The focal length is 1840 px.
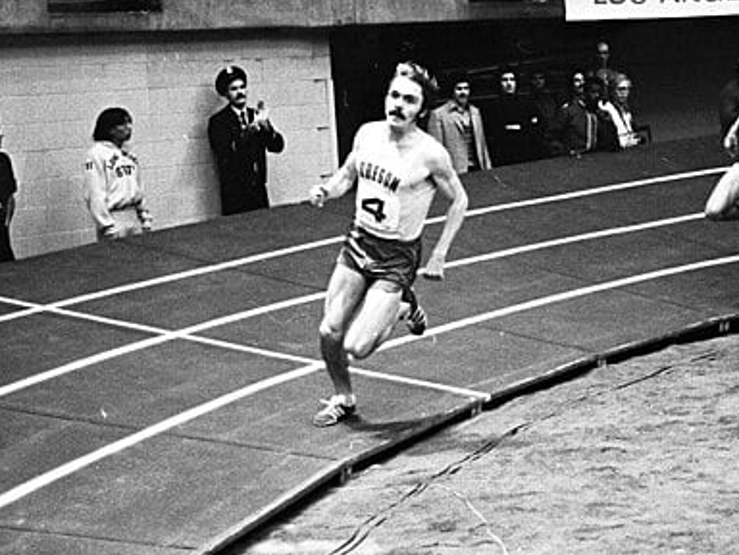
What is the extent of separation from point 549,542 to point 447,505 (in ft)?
3.13

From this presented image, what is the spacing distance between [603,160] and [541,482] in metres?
9.48

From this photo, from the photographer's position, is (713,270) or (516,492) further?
(713,270)

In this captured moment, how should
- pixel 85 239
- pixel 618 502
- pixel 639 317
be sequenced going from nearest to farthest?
pixel 618 502 < pixel 639 317 < pixel 85 239

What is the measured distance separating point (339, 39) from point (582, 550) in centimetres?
1213

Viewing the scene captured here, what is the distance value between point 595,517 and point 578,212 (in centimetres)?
802

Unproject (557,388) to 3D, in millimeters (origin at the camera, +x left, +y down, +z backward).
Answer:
(-1340, 790, -13107)

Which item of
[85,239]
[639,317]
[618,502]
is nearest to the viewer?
[618,502]

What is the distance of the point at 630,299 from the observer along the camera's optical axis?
49.9 feet

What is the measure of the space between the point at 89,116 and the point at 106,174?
5.80ft

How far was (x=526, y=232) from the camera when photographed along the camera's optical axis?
16904 mm

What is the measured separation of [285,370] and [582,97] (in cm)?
792

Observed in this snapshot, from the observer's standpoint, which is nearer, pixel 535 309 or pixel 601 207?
pixel 535 309

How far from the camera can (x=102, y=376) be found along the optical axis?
1260 centimetres

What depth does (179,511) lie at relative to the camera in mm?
10062

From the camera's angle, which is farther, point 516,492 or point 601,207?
point 601,207

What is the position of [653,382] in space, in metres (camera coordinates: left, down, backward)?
(-2.01, 0.75, -13.00)

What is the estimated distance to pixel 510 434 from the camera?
1178cm

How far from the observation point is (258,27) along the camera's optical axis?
18.6 m

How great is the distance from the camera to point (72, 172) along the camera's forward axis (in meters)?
17.4

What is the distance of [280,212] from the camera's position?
687 inches

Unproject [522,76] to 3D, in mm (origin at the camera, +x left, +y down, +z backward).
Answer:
(-1815, -2387, -21718)

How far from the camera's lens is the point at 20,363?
12797mm
